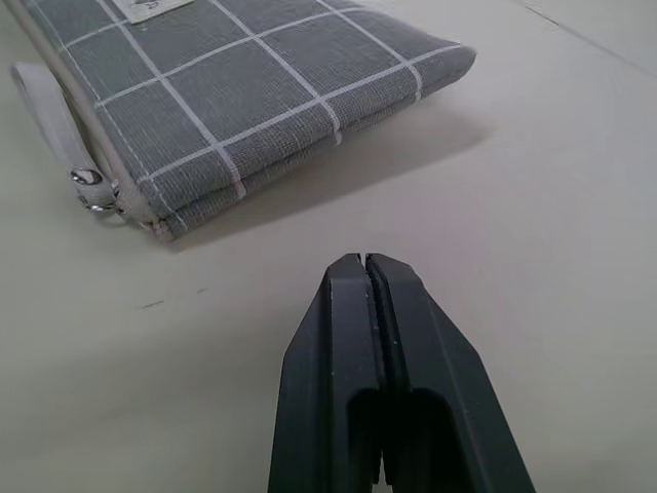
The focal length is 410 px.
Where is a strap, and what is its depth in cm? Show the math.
Position in the image: (35, 81)
Edges: (49, 145), (77, 130)
Size in pixels = √((77 − 49)² + (145 − 130)²) = 32 px
Actual size ≈ 1.0 cm
Distance = focal length × actual size ÷ size in pixels = 410 × 1.0 ÷ 32 = 12.8 cm
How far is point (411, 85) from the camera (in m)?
0.14
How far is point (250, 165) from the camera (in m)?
0.12
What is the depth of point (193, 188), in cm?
11.8
